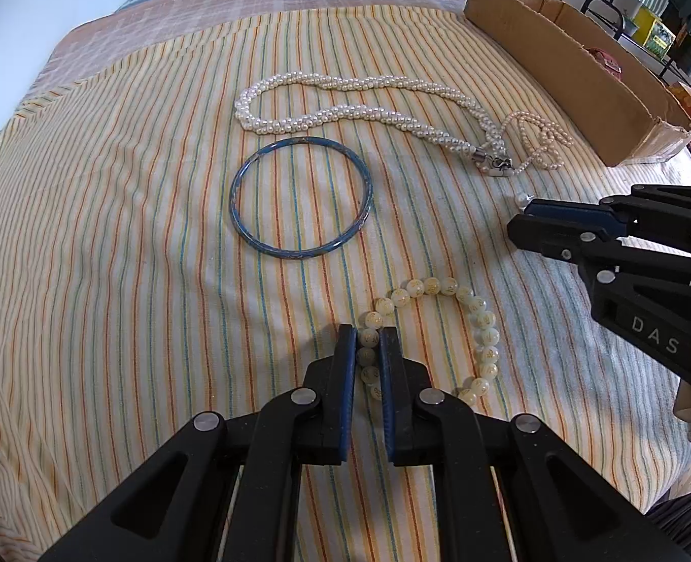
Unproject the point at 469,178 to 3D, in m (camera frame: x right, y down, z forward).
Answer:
(0.067, -0.055, 0.154)

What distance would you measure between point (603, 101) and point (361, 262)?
0.714 feet

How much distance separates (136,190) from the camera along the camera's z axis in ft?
0.461

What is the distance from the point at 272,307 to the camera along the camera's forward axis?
4.99 inches

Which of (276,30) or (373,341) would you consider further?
(276,30)

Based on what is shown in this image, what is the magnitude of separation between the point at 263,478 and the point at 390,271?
10.0 cm

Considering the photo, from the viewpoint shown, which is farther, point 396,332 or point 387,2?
point 387,2

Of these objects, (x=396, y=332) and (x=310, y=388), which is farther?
(x=396, y=332)

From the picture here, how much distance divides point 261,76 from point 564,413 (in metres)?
0.270

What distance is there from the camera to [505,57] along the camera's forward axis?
0.212 m

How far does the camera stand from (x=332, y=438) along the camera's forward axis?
0.068 metres

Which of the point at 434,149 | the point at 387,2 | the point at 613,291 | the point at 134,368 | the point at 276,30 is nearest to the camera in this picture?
the point at 613,291

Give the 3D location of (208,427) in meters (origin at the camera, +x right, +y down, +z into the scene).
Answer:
(-0.034, 0.037, 0.066)

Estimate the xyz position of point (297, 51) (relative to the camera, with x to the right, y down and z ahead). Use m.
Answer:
(-0.040, -0.174, 0.191)

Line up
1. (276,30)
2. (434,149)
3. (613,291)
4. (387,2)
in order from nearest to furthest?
(613,291), (434,149), (276,30), (387,2)

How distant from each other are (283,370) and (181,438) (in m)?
0.060

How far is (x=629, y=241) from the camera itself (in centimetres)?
14.5

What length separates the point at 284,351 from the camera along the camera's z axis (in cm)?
12.1

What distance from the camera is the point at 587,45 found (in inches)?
8.63

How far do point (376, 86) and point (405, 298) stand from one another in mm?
140

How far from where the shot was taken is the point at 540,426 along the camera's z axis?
0.198 feet

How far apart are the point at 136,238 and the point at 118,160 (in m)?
0.067

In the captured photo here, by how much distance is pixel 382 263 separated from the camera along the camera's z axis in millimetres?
135
